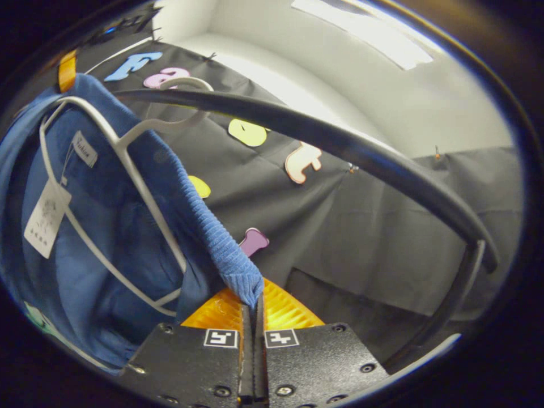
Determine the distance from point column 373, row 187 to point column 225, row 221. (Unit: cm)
72.3 centimeters.
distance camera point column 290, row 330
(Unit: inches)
2.5 inches.
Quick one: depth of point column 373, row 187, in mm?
803 millimeters.
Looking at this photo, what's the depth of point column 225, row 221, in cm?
72.4 centimeters.
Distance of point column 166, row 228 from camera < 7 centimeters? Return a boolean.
False
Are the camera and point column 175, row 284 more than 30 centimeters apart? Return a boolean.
False
